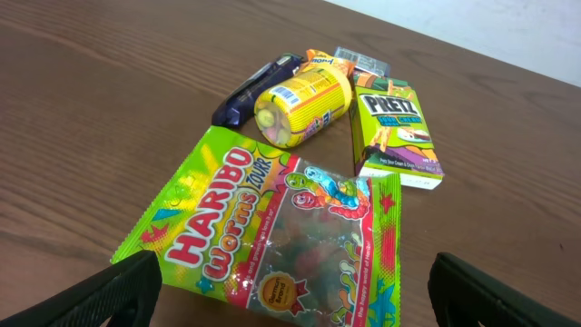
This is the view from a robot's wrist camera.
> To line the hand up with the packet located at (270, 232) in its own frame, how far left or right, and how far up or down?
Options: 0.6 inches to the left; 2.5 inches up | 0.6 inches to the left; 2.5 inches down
0.6 inches to the left; 2.5 inches down
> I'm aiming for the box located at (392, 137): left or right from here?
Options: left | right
right
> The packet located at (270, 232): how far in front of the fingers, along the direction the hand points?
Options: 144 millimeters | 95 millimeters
95 millimeters
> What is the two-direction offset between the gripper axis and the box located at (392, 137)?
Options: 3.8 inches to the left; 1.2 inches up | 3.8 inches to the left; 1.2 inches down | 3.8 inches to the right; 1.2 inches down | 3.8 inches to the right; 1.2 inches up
3.8 inches to the right; 1.2 inches down
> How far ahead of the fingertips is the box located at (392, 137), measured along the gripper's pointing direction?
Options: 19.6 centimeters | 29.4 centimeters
19.6 centimeters
